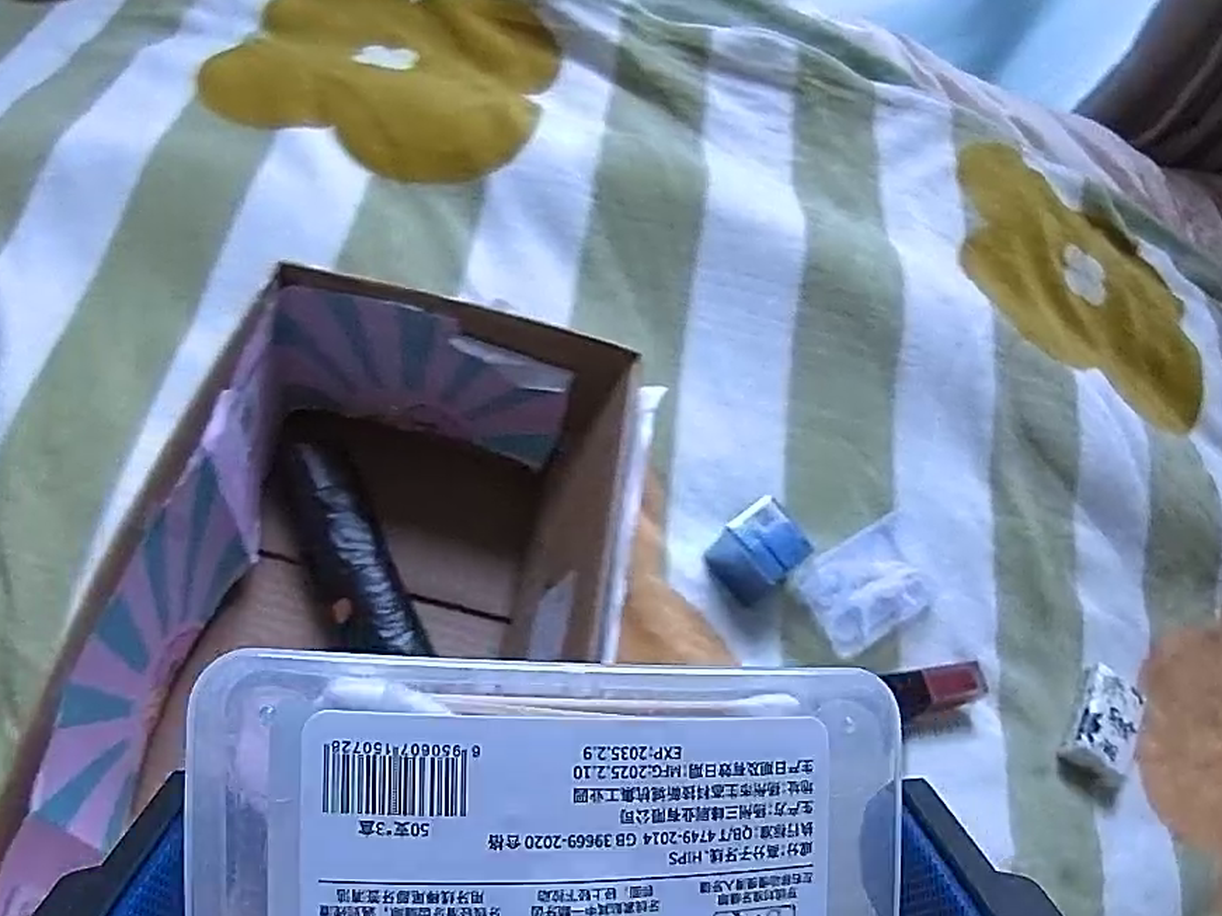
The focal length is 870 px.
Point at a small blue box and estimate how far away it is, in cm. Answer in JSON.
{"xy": [758, 546], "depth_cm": 42.1}
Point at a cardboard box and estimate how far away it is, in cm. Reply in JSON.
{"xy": [508, 526], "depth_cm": 42.1}
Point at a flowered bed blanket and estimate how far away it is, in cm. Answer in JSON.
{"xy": [742, 178], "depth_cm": 53.9}
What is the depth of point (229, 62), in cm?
50.7
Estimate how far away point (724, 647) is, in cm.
42.3
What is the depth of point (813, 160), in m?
0.588
